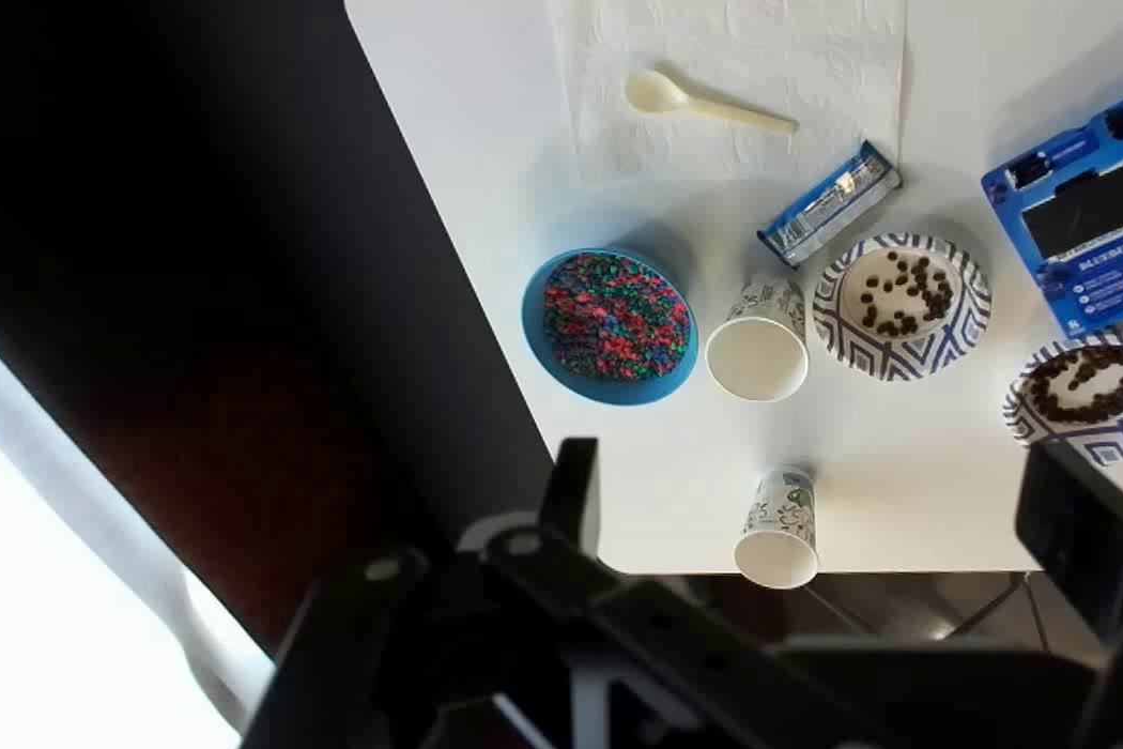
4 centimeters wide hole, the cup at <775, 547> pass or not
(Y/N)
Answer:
N
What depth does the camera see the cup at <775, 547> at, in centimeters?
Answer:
84.4
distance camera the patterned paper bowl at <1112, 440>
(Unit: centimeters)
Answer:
73.3
